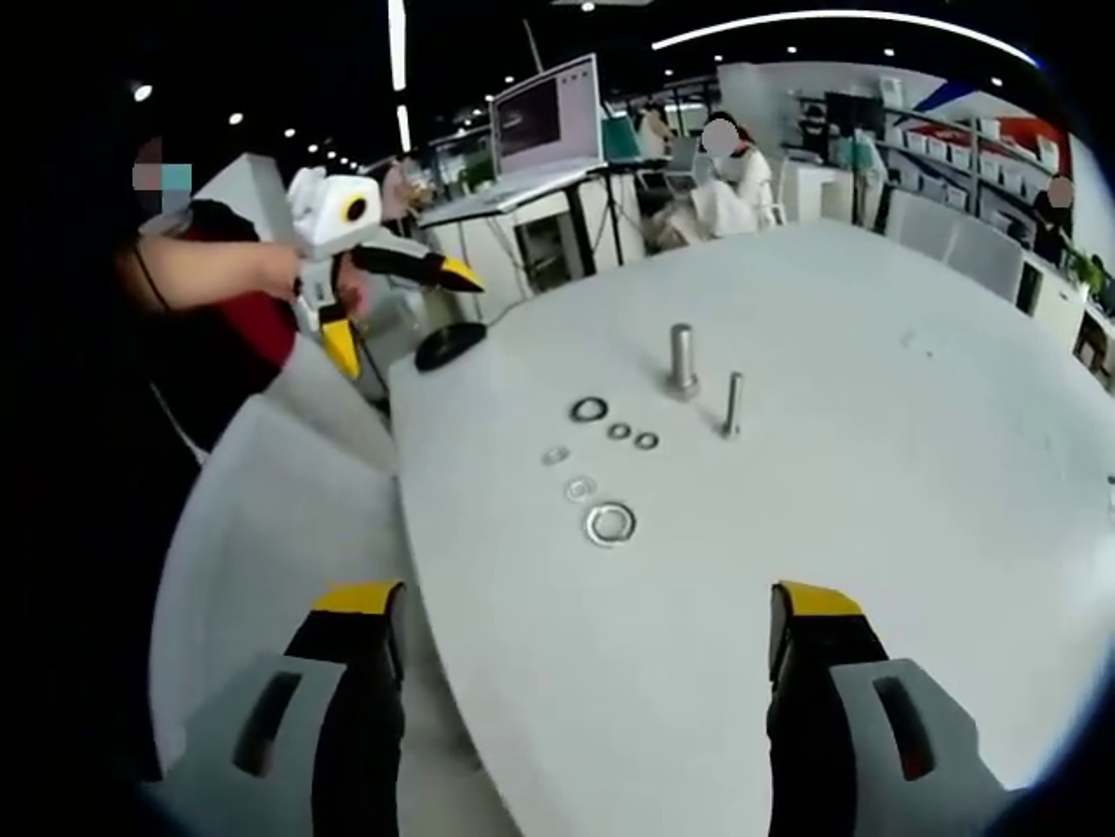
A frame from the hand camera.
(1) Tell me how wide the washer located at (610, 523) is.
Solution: 3.3cm
